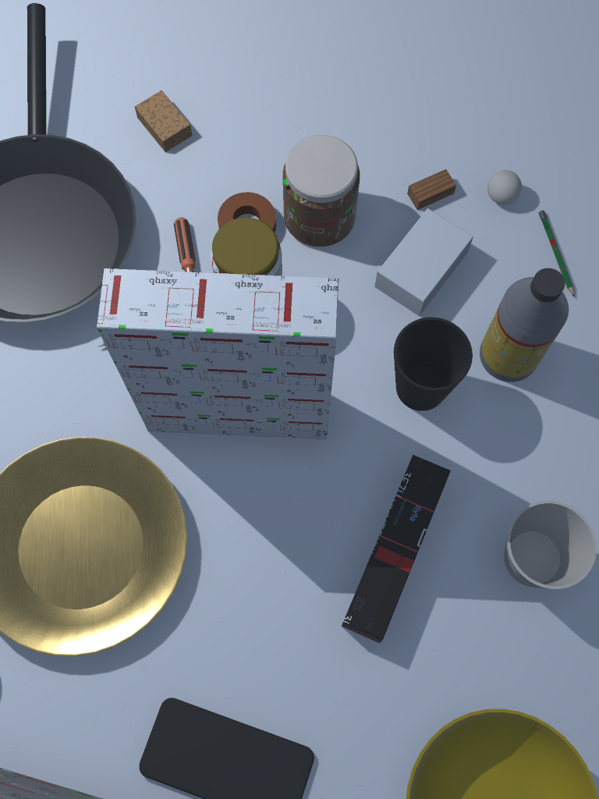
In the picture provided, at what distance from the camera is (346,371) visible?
1.077m

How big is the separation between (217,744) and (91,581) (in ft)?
0.684

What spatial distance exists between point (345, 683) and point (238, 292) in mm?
424

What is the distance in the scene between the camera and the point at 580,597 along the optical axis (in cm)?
99.5

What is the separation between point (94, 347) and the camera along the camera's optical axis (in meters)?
1.085

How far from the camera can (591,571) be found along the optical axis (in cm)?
100.3

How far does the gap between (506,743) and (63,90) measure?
914 millimetres

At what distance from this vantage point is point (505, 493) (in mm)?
1031

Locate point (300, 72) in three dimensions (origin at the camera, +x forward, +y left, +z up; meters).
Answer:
(1.209, -0.001, 0.411)

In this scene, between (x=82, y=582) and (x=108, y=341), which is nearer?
(x=108, y=341)

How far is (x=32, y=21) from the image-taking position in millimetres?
1147

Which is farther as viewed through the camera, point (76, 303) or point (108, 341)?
point (76, 303)

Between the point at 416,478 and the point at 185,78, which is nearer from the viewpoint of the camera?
the point at 416,478

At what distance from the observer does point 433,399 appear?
1.006 m

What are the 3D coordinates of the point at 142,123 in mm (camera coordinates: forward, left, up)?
(1181, 193, 339)

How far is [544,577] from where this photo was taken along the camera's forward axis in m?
0.997

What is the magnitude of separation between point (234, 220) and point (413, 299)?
0.221 meters

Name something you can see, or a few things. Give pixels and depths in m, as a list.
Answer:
- box [423,261]: 1.077 m
